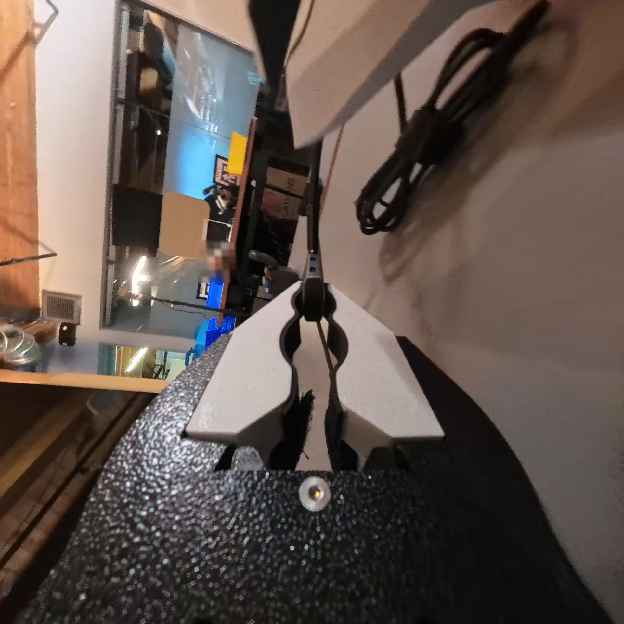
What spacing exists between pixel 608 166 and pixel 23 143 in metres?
4.44

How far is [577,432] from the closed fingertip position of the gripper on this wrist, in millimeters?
121

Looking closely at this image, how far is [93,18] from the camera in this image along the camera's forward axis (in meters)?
2.65

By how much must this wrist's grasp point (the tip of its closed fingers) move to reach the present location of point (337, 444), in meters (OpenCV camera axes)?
(0.021, 0.122, 0.058)

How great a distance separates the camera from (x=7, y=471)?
175.9 centimetres

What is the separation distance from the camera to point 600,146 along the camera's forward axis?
90mm

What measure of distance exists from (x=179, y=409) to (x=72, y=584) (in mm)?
33

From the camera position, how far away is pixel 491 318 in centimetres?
11.5

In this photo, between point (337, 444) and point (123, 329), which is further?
point (123, 329)

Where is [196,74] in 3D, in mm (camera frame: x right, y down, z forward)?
(-1335, -2752, 3034)

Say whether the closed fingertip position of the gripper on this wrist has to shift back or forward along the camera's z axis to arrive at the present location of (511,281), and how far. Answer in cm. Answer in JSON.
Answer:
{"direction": "back", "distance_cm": 4.2}

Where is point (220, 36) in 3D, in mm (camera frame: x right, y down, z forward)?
(-1009, -3046, 2899)

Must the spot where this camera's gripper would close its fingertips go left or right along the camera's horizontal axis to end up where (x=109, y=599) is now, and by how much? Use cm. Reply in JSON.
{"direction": "left", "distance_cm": 3.0}

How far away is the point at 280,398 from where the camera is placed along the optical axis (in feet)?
0.24

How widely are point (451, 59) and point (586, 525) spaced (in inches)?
8.40

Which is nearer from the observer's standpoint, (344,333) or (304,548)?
(304,548)

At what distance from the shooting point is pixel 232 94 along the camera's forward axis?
3.18 meters

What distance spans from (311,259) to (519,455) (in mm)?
116

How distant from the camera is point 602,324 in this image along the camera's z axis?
81mm

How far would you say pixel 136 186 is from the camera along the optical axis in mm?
3265

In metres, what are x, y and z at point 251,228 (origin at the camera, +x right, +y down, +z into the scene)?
(-0.365, -0.502, 1.577)

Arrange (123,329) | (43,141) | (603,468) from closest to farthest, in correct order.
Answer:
1. (603,468)
2. (43,141)
3. (123,329)

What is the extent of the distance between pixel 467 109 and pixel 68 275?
14.556 ft

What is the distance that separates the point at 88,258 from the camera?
128.83 inches

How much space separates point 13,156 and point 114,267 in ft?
4.52

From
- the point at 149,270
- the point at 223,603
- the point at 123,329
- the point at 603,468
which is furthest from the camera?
the point at 123,329
